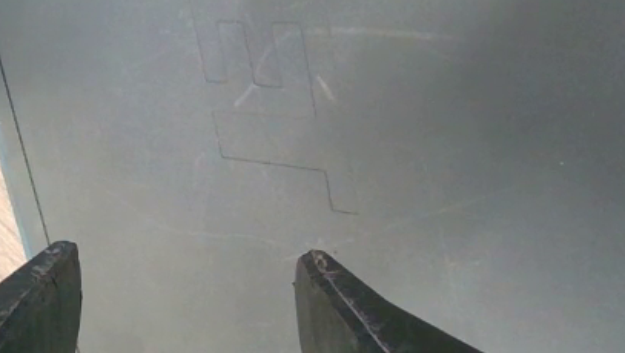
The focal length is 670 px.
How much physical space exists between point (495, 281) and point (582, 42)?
0.07 meters

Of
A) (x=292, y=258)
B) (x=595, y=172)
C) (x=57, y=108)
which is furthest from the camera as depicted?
(x=57, y=108)

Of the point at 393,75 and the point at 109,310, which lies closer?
the point at 393,75

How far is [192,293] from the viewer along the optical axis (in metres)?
0.26

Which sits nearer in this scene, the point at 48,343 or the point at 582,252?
the point at 48,343

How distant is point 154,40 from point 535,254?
0.14 m

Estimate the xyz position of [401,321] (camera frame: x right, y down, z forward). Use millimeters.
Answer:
(13, 21, 101)

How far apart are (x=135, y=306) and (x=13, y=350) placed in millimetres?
188

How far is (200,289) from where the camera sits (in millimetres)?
253

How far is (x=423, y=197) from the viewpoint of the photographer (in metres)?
0.20

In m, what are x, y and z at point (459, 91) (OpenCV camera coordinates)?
(0.039, -0.023, 0.189)

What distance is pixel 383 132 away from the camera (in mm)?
203

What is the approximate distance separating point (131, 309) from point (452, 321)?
0.440 feet

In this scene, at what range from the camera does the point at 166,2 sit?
0.737 feet

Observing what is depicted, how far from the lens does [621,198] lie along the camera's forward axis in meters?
0.18

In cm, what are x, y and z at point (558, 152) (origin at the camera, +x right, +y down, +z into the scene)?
(6.2, -0.6, 18.3)

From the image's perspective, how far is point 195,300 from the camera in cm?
25.6

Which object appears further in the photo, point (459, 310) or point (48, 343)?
point (459, 310)

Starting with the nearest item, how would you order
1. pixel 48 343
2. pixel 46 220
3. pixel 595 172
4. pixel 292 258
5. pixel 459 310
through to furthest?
1. pixel 48 343
2. pixel 595 172
3. pixel 459 310
4. pixel 292 258
5. pixel 46 220

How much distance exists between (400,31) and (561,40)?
41mm

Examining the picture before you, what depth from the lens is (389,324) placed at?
0.325ft

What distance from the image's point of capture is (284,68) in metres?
0.21

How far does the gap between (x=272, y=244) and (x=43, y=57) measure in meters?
0.12
